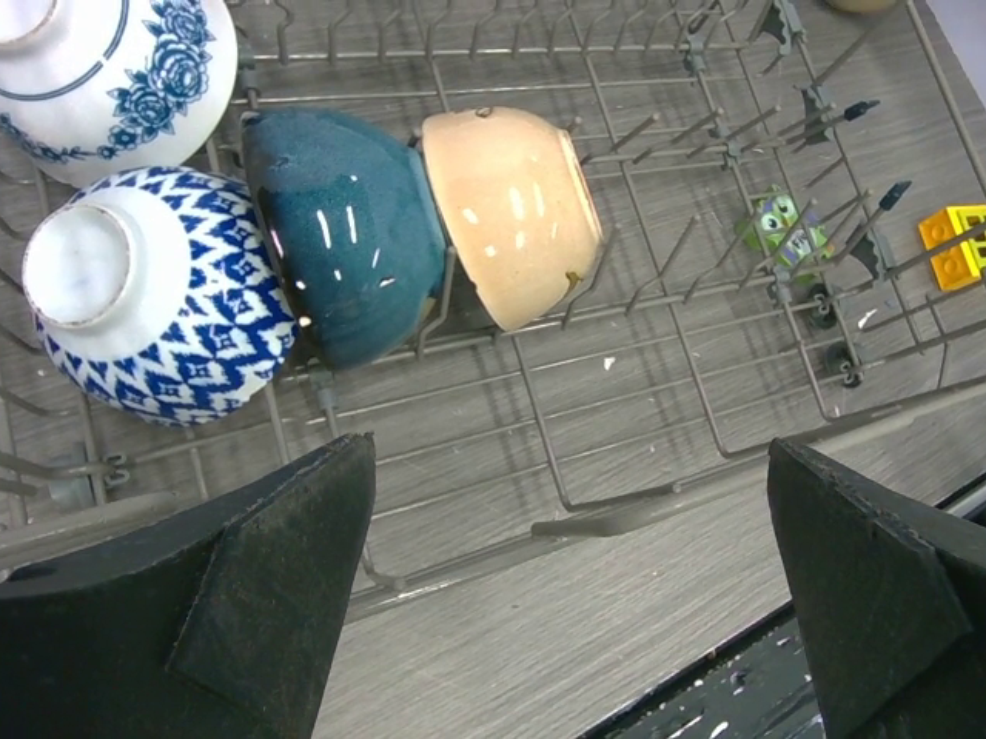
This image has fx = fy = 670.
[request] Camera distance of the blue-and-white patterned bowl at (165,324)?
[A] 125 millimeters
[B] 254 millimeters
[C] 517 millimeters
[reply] B
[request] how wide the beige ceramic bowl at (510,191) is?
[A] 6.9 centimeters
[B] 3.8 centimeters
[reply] A
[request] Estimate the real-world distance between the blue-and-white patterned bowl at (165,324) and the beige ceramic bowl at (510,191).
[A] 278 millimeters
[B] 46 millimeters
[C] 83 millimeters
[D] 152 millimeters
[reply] D
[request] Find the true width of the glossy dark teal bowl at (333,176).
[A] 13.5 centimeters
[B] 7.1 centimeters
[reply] B
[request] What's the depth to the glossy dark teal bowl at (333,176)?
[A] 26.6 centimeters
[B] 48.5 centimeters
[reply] A
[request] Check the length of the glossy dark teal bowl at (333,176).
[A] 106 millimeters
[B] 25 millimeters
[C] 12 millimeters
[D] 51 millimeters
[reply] A
